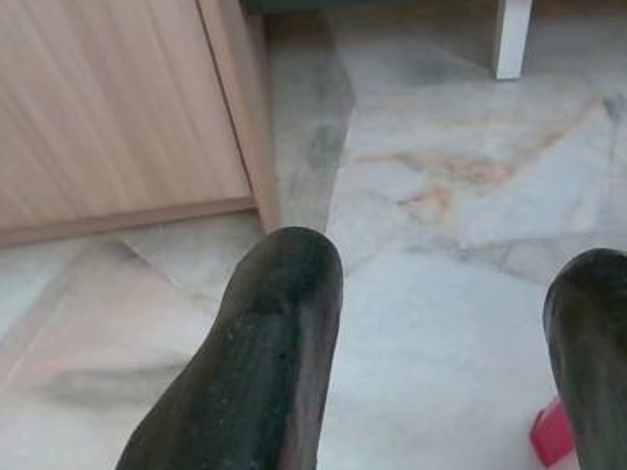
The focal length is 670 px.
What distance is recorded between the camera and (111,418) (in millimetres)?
743

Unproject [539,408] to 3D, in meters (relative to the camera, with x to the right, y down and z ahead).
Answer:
(0.240, 0.186, 0.686)

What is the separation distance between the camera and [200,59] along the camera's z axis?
0.638 m

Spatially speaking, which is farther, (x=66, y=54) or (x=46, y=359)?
(x=46, y=359)

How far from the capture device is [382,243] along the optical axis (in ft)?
2.771

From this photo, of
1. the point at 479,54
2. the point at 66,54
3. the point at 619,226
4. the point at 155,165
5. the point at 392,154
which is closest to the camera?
the point at 66,54

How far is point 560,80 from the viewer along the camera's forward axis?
3.301 feet

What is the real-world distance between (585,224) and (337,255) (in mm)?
807

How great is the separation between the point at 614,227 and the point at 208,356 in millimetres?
852

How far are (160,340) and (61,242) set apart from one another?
212 mm

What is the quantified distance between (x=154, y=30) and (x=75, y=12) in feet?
0.207

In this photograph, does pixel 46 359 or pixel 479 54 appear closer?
pixel 46 359

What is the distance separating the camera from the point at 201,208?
80.8cm

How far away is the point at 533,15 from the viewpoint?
111.0cm

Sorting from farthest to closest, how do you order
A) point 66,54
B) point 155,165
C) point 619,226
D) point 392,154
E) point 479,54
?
1. point 479,54
2. point 392,154
3. point 619,226
4. point 155,165
5. point 66,54

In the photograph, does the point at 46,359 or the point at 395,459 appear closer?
the point at 395,459

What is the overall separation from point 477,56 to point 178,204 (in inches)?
21.85

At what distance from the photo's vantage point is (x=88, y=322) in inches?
32.36

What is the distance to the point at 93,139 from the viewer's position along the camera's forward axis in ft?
2.318

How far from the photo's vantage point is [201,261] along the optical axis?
0.857 metres

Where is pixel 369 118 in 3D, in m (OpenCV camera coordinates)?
(0.083, -0.172, 0.992)

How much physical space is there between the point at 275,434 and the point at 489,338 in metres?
0.723

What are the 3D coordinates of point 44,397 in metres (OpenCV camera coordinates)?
(-0.293, 0.179, 0.769)
